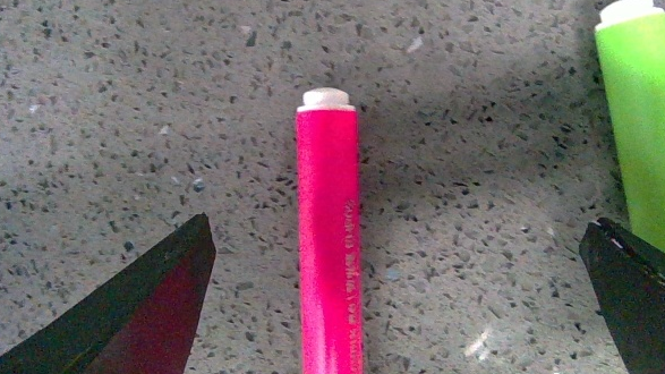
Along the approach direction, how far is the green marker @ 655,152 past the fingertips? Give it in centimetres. about 0.9 cm
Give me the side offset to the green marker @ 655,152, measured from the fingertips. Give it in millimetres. right: 60 mm
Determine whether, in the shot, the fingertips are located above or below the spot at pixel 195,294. above
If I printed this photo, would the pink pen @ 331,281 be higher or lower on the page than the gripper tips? lower
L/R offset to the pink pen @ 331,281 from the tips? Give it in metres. left: 0.013 m
